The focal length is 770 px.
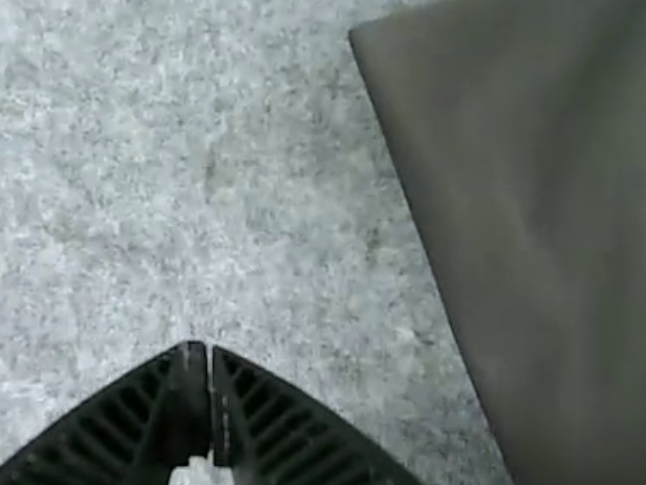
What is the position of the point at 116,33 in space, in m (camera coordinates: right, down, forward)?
(-0.048, -0.048, 0.175)

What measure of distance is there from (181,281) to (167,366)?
0.194 feet

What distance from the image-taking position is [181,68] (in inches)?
6.96

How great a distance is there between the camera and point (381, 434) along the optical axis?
0.618 feet

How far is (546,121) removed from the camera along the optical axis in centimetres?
18.4

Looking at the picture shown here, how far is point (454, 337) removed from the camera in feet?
0.617

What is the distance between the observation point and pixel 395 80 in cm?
17.9

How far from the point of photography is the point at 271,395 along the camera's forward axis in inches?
4.54

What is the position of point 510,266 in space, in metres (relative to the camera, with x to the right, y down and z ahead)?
(0.043, 0.005, 0.185)

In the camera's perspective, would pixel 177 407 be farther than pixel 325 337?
No

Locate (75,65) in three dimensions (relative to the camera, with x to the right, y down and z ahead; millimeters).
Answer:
(-57, -41, 174)

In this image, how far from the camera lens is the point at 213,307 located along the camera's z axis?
0.596 ft

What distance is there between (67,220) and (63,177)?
1.0 cm

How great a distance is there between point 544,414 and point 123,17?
134 millimetres

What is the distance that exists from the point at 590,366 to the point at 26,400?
0.435 feet

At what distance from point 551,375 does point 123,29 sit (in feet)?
0.418

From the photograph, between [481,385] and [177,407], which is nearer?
[177,407]

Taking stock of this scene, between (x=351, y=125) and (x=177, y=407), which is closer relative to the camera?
(x=177, y=407)

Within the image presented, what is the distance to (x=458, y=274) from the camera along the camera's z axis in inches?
7.25

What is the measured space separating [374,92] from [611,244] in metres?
0.064

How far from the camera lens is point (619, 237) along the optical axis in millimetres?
186
